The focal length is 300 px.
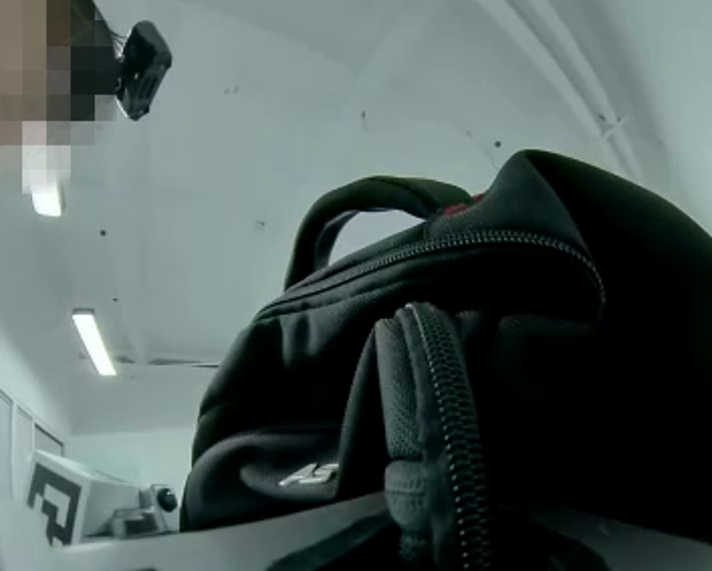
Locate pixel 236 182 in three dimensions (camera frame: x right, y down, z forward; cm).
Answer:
(-89.2, -76.3, 232.5)

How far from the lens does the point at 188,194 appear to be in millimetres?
2317

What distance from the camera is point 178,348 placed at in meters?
3.836

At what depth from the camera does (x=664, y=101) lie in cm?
110.1

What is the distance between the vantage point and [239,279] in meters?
3.162

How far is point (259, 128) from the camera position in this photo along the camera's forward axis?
2034mm

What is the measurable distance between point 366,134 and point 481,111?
862 mm

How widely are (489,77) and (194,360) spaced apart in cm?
435.2

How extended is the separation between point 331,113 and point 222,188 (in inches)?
37.68

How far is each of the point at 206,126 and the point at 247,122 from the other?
25.8 centimetres

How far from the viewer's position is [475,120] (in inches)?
83.88

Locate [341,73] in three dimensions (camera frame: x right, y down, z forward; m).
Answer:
(-0.150, -1.307, 1.813)

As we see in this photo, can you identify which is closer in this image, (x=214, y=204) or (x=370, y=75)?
(x=370, y=75)

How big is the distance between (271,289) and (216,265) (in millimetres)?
646

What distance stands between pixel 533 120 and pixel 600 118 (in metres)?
0.599

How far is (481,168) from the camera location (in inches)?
97.79

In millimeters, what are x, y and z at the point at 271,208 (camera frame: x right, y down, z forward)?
(-692, -621, 2579)

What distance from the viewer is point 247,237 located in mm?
2761

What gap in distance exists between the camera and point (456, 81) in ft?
6.201
